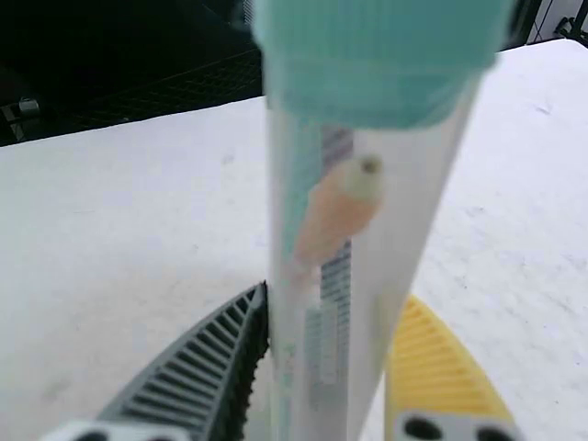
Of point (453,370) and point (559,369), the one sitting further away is point (559,369).
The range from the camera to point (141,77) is 68.1 cm.
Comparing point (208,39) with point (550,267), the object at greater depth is point (208,39).
